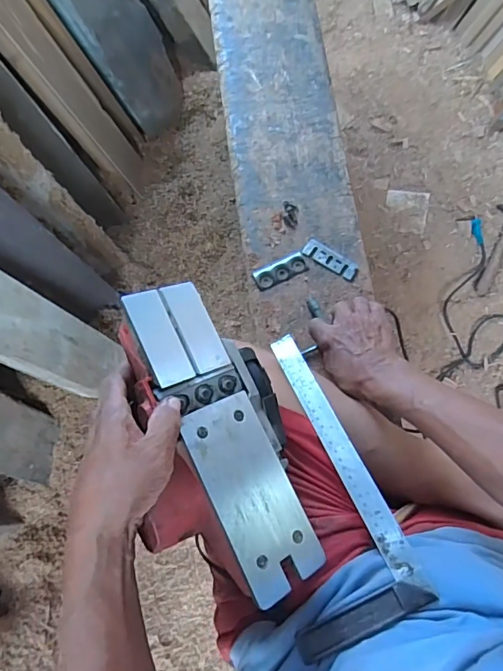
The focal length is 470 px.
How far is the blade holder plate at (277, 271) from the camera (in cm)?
69.1
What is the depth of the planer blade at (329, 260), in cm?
69.2
